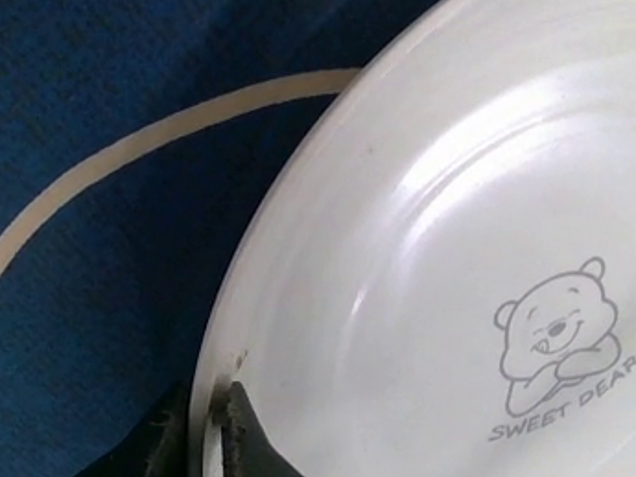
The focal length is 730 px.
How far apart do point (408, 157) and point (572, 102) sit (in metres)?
0.04

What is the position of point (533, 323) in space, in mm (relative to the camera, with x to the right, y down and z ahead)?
(52, 21, 180)

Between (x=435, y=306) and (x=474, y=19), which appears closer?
(x=474, y=19)

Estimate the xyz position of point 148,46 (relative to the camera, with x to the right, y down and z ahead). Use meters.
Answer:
(-0.031, -0.035, 0.132)

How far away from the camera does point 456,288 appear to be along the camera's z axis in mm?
167

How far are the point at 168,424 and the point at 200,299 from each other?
43mm

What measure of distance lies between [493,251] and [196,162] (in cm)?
6.9

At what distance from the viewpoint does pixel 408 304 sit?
164mm

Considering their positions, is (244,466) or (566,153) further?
(566,153)

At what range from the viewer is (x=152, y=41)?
132mm

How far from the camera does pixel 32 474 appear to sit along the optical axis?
0.518 feet

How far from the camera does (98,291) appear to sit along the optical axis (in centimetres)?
14.7

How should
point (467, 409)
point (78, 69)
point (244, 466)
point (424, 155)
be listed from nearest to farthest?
point (244, 466), point (78, 69), point (424, 155), point (467, 409)

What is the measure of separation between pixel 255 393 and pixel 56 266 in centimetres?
4.9

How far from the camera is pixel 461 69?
0.472 ft

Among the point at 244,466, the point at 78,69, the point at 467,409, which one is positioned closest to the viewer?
the point at 244,466

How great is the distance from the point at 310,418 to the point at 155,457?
0.07 metres

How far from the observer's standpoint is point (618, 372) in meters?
0.20

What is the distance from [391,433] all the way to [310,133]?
82 mm

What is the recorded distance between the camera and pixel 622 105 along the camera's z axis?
0.16 metres

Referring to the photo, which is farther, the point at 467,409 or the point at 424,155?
the point at 467,409

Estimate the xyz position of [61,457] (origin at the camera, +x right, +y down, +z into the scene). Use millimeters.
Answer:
(-59, 51, 158)

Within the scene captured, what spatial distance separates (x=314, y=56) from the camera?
143 mm
